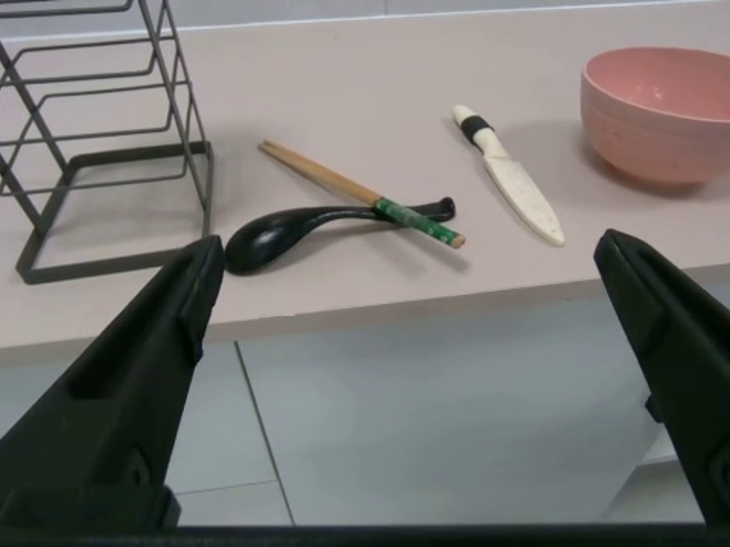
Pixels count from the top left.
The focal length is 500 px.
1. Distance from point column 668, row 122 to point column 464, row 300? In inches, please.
I get 7.0 in.
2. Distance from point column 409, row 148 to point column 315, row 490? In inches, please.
I get 12.9 in.
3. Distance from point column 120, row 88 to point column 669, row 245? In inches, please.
I get 22.4 in.
